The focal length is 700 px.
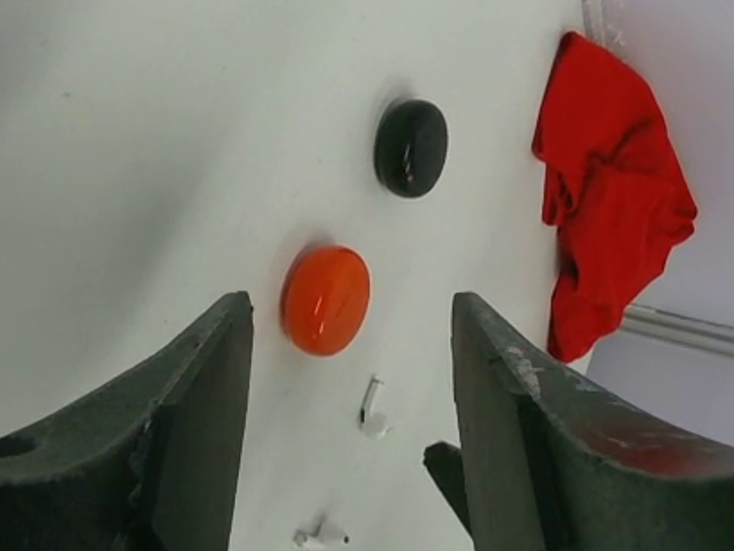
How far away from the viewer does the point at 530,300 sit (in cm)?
62.2

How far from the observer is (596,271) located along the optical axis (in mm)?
656

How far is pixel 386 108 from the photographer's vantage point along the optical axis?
33.8 centimetres

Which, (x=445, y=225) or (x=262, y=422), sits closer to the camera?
(x=262, y=422)

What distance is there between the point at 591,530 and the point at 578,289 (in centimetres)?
62.2

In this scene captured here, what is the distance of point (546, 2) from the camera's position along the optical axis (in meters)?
0.498

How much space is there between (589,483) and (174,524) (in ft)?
0.158

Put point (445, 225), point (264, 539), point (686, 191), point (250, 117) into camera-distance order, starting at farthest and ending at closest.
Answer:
point (686, 191)
point (445, 225)
point (264, 539)
point (250, 117)

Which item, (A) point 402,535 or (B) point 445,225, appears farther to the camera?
(A) point 402,535

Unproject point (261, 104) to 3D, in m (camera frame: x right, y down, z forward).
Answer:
(-0.040, -0.064, 0.257)

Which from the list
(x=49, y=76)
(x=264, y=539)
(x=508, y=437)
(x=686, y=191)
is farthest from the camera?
(x=686, y=191)

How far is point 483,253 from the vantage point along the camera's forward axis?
1.629ft

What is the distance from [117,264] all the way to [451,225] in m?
0.256

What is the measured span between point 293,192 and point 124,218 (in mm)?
86

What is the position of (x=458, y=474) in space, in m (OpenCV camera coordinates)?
(0.036, 0.078, 0.282)

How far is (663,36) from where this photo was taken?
1.873 ft

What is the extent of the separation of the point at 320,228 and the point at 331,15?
0.300 ft

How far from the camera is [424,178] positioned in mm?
346

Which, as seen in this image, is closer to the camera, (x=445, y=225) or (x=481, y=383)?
(x=481, y=383)

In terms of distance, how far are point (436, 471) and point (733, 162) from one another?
535mm

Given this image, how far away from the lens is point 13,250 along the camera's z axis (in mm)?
185

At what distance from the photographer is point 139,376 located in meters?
0.101

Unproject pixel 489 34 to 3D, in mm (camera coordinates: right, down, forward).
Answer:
(75, -149, 423)
